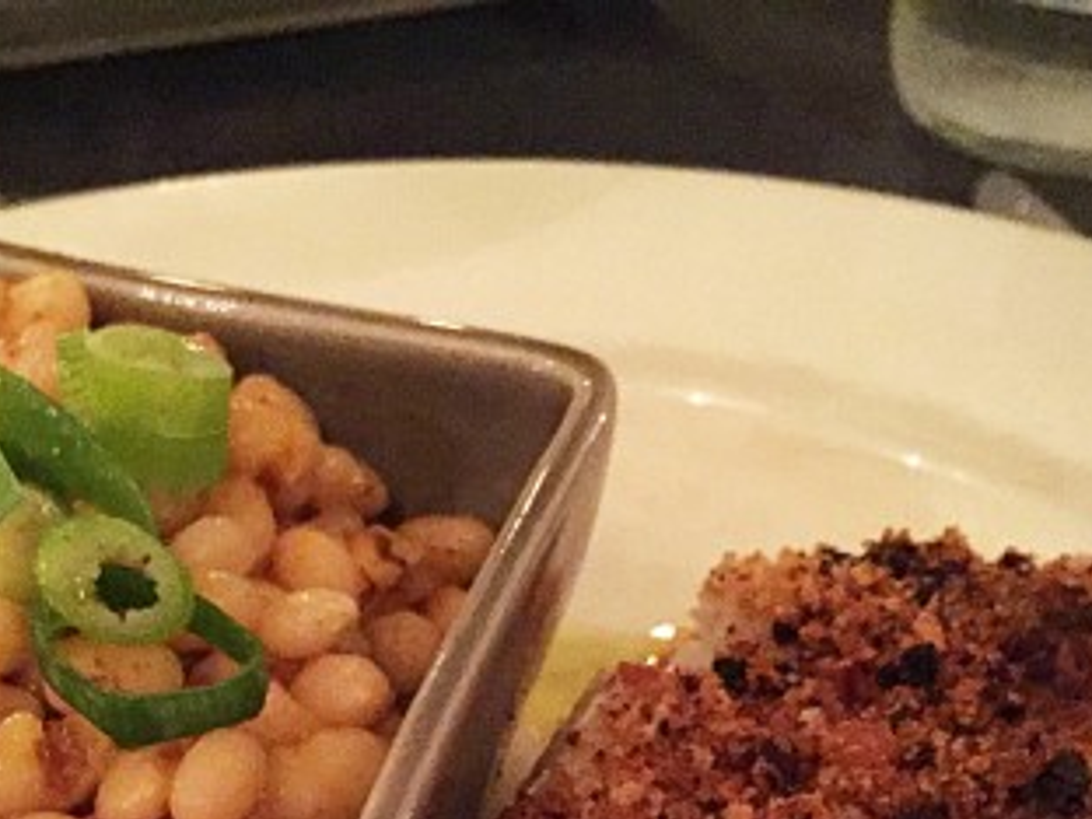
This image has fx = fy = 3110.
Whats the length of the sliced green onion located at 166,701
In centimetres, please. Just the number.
2.2
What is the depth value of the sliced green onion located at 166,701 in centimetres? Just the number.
30.4
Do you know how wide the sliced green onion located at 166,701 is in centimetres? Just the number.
1.5
